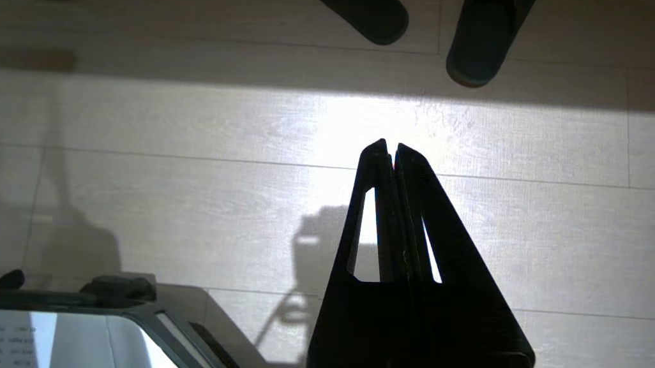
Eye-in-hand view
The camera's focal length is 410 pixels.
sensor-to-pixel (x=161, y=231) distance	65.6 cm
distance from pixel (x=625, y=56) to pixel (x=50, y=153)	94.2 cm
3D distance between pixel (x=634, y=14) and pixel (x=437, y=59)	34.3 cm
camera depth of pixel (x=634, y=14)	63.2 cm
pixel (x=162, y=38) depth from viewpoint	68.9 cm
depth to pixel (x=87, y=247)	66.1 cm
